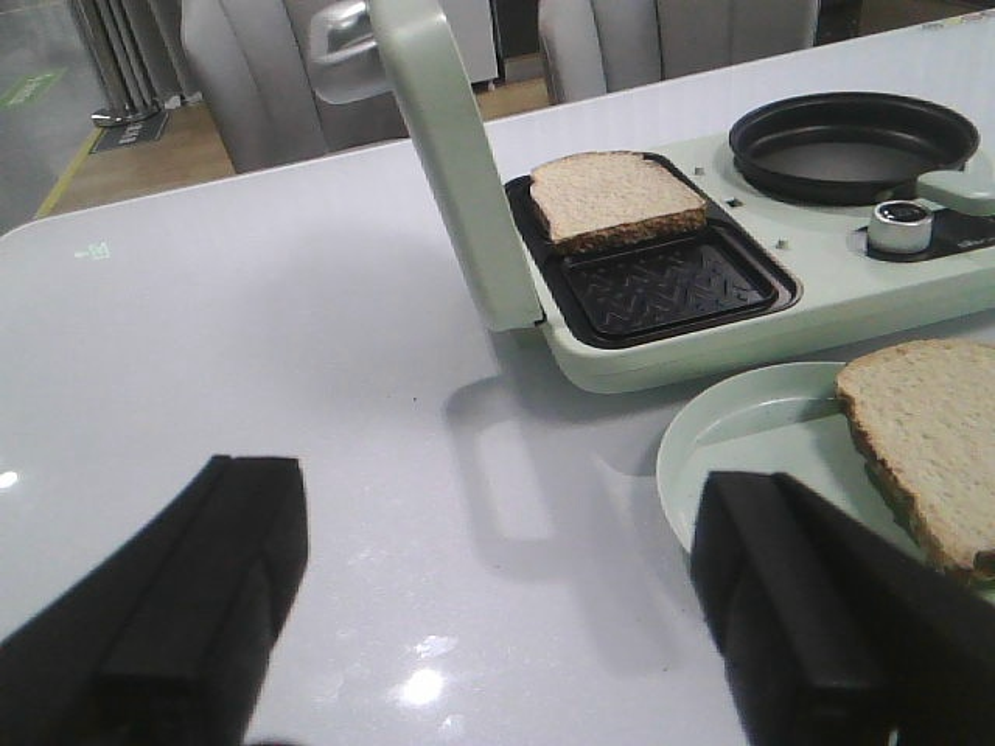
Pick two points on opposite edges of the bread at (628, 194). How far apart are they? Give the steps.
True size ≈ 10.7 cm
Edge pixels: (536, 209), (686, 185)
Apparent size = √((686 − 536)² + (209 − 185)²) = 152 px
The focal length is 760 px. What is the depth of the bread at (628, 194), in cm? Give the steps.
Distance from the camera = focal length × true size ÷ apparent size = 760 × 10.7 ÷ 152 = 53.5 cm
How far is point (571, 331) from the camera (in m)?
0.438
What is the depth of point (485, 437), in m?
0.464
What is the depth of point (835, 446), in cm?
41.5
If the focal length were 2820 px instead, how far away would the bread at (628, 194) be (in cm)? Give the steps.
Distance from the camera = focal length × true size ÷ apparent size = 2820 × 10.7 ÷ 152 = 198.5 cm
